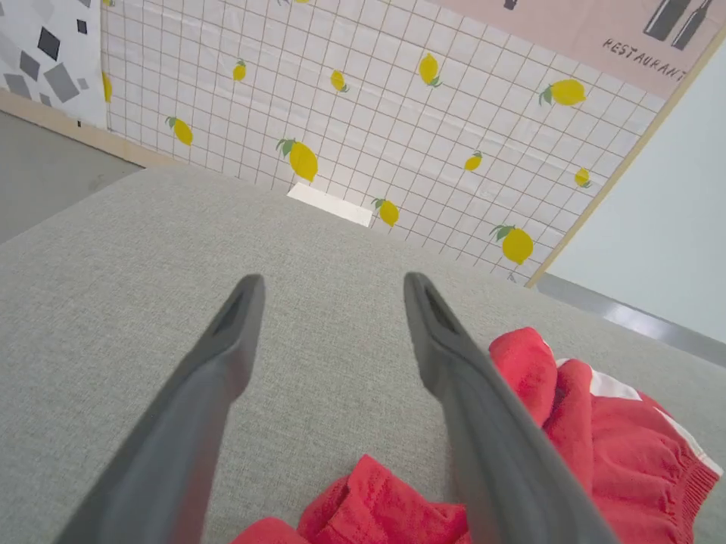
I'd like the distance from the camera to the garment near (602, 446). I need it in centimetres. ~26.4 centimetres
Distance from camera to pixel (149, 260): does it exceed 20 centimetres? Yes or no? yes
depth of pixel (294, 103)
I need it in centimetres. ~84.3 centimetres
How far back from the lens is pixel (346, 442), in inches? ~9.2 inches
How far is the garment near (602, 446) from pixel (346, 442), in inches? ~6.8 inches
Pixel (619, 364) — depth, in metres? ~0.418 metres
